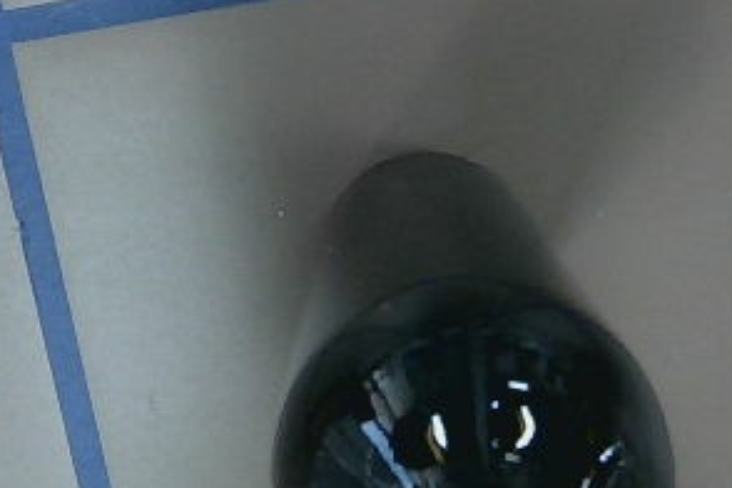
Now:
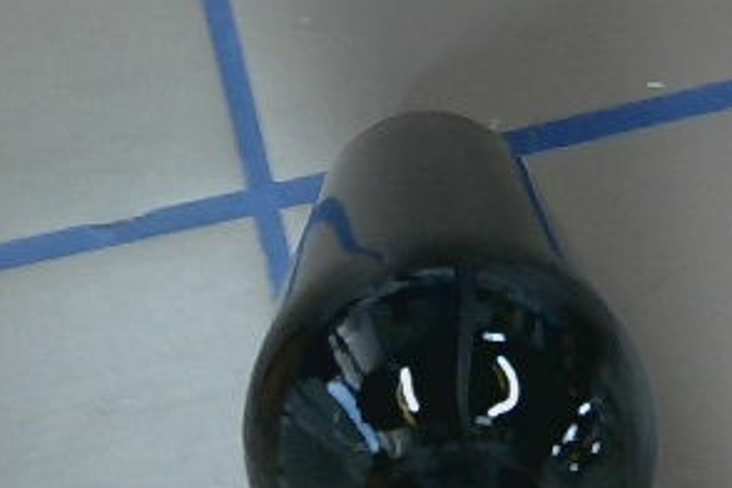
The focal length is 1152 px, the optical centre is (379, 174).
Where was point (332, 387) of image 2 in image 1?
moved
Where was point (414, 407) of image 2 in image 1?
moved
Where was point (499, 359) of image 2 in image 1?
moved
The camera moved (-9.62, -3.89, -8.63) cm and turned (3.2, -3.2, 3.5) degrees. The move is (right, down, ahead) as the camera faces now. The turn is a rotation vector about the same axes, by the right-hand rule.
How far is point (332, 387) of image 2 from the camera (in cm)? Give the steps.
Same point in image 1: it moved, so can't triangulate
Depth ≈ 18.7 cm
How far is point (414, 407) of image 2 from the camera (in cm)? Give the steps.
Same point in image 1: it moved, so can't triangulate
Depth ≈ 18.0 cm
